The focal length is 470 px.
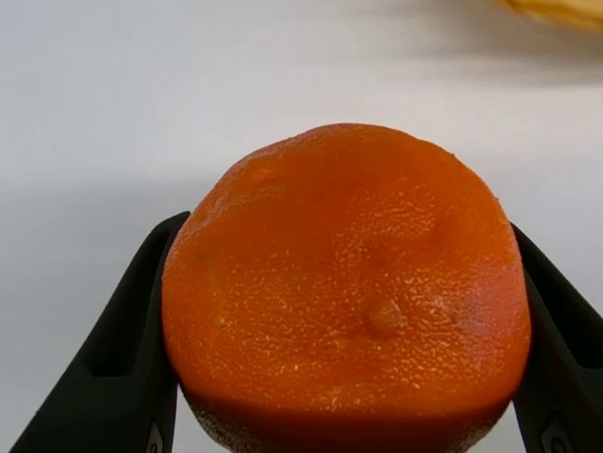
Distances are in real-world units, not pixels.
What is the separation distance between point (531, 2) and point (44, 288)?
0.248 m

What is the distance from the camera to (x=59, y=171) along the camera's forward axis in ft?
0.757

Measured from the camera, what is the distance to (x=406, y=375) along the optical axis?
0.219 ft

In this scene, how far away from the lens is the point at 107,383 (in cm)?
7.3

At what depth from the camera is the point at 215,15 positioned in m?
0.219

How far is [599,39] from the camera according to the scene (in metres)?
0.209

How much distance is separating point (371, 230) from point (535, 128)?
176 mm

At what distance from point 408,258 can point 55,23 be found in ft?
0.740

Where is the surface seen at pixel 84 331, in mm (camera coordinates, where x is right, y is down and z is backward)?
(-111, 54, -238)

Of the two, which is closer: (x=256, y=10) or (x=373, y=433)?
(x=373, y=433)

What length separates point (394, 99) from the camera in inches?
8.55

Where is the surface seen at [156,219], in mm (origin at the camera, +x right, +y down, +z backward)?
(-71, -3, -229)

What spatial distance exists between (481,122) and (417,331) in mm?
173

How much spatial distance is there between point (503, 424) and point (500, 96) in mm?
157

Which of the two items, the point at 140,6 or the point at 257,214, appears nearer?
the point at 257,214

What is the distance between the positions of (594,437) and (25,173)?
250mm

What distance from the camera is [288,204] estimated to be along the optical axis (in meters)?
0.077

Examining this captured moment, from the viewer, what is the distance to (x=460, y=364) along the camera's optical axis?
0.068m

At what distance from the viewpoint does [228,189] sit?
8.7cm

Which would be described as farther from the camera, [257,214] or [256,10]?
[256,10]

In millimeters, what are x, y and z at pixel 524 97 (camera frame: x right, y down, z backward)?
(100, -58, -213)
